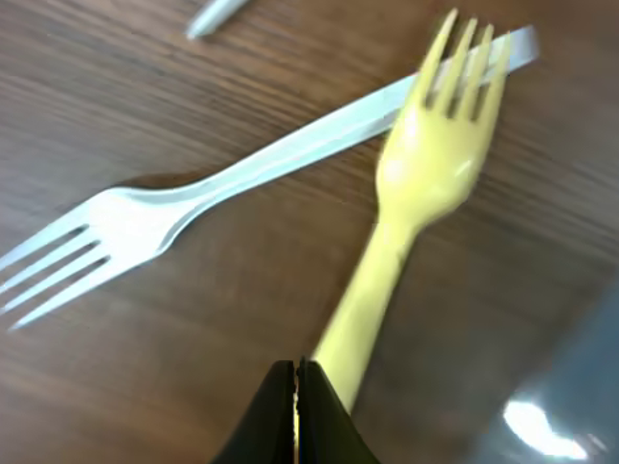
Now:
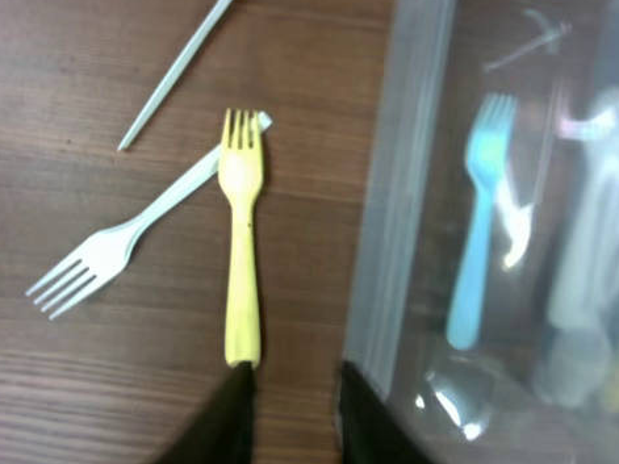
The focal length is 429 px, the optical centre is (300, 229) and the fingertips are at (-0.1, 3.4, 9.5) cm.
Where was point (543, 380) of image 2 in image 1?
out of view
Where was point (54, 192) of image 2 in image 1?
[51, 89]
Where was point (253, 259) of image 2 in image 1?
[384, 309]
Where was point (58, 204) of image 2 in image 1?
[55, 114]
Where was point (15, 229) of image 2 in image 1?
out of view
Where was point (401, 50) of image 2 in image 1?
out of view
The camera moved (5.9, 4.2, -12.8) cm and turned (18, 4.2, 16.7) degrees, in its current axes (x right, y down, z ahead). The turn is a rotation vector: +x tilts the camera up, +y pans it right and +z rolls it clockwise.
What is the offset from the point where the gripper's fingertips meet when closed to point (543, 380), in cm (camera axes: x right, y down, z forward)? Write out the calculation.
Match in image 1: out of view, so can't triangulate
Depth ≈ 28.8 cm
Right of the camera ≈ 16.5 cm
Down from the camera ≈ 10.3 cm
From the fingertips = (right, down, depth) - fingertips = (16.5, 10.3, 28.8) - (-0.1, 3.4, 9.5) = (16.6, 6.9, 19.3) cm
If I closed now, would that point be between the fingertips? no
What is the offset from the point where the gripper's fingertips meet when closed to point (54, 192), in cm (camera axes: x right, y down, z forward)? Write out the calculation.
Match in image 1: (51, 89)
Lens distortion: small
Without the rotation = (51, 89) rotated by (-18, -4.2, -16.7) degrees = (3, 306)
Disparity in y = 306 - 192 = 114 px
Pixels from centre = 306 - 229 = 77 px
Depth = (focal length * move down - pixels from centre * move ahead) / disparity = (429 * 4.2 - 77 * (-12.8)) / 114 = (1801.8 - (-985.6)) / 114 = 2787.4 / 114 = 24.5 cm
Right of the camera ≈ -14.2 cm
Down from the camera ≈ -2.1 cm
From the fingertips = (right, down, depth) - fingertips = (-14.2, -2.1, 24.5) - (-0.1, 3.4, 9.5) = (-14.1, -5.5, 15.0) cm
If I closed now, would that point be between the fingertips? no
